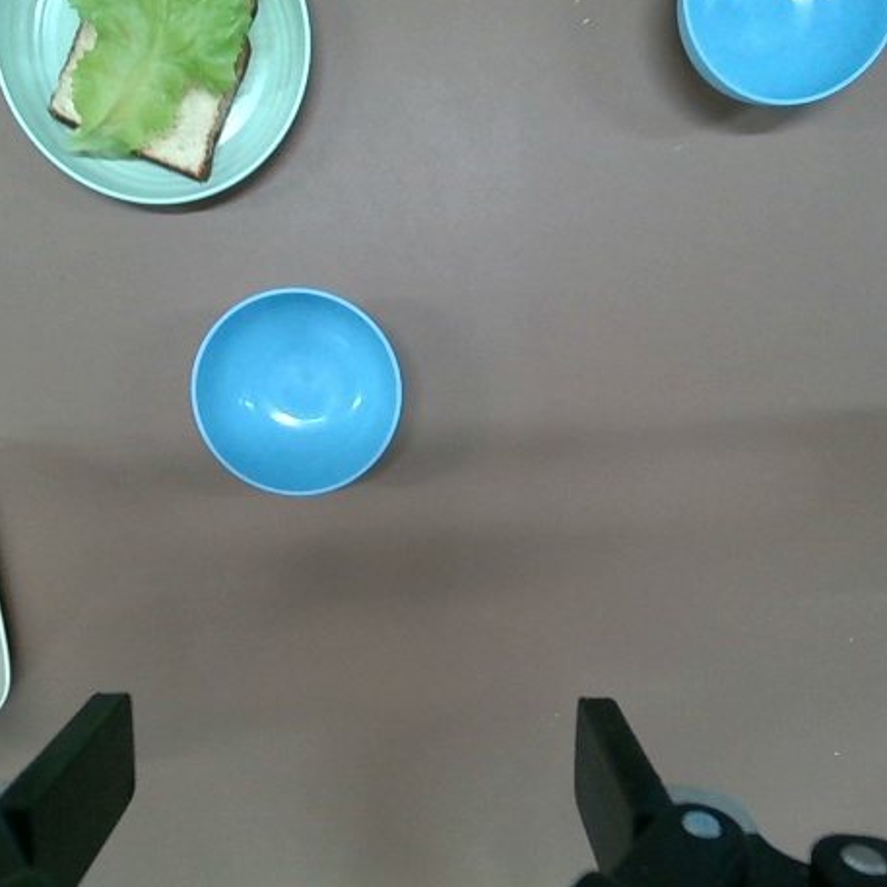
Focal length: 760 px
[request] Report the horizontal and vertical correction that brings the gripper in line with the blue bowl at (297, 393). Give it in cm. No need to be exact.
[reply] left 6 cm, then up 6 cm
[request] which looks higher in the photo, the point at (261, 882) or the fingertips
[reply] the fingertips
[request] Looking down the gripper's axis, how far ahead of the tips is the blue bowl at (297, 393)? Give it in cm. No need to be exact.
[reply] around 36 cm
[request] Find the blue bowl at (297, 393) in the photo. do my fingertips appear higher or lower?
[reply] lower
